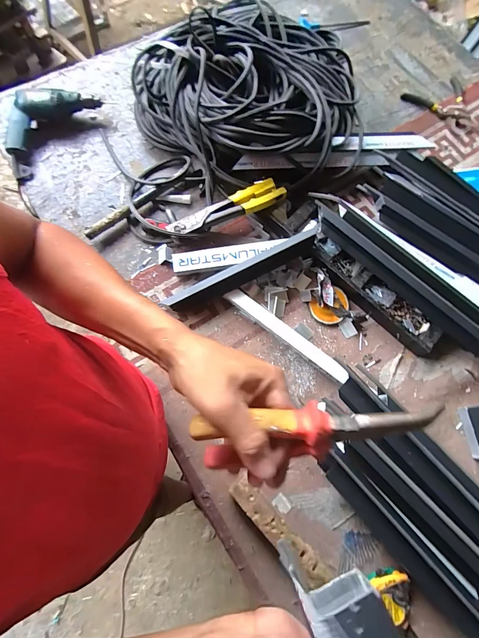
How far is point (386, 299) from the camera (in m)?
0.650
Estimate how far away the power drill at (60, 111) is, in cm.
73.9
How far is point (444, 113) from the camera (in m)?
0.807
